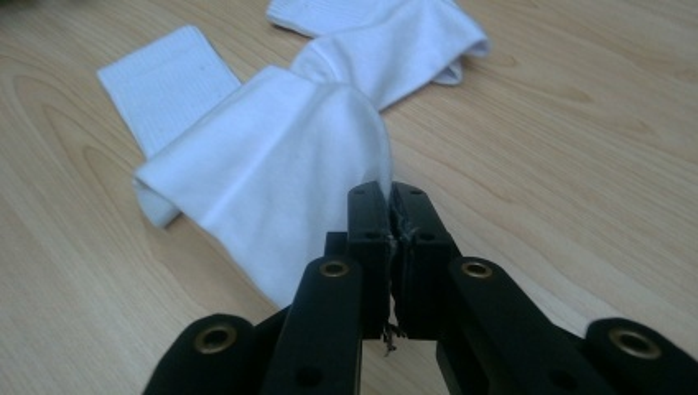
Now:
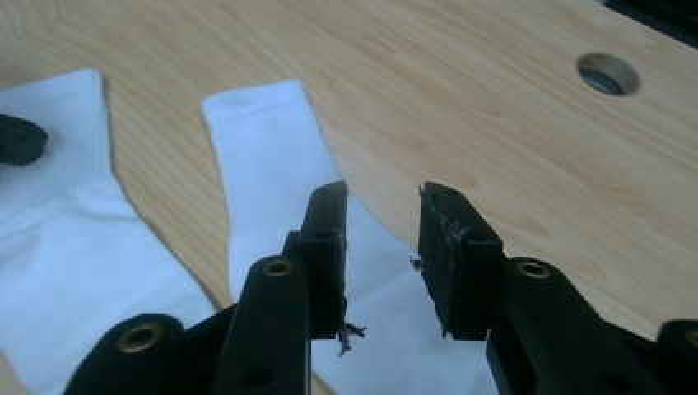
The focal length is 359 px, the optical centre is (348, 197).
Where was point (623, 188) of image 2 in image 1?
[669, 60]
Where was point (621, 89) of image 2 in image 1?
out of view
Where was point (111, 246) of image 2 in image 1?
[178, 125]
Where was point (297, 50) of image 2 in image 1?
out of view
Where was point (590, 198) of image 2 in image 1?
[634, 70]
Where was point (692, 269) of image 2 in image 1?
out of view
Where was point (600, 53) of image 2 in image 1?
out of view
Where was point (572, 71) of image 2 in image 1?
out of view
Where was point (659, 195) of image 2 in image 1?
out of view
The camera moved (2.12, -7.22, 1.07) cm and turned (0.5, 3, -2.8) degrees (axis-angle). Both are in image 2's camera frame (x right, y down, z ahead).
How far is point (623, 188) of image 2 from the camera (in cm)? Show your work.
Match in image 1: (669, 60)
Lens distortion: small
Corrected for the turn = (669, 60) rotated by (-0.5, -3, 2.8) degrees = (642, 84)
Disparity in y = 84 - 188 = -104 px
Pixels from centre = 84 - 197 = -113 px
Depth = (focal length * move down - pixels from centre * move ahead) / disparity = (359 * (-7.22) - (-113) * 1.07) / (-104) = (-2591.98 - (-120.91)) / (-104) = -2471.07 / (-104) = 23.8 cm
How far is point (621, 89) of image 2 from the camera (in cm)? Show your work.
Match in image 1: out of view, so can't triangulate
Estimated depth ≈ 29.4 cm
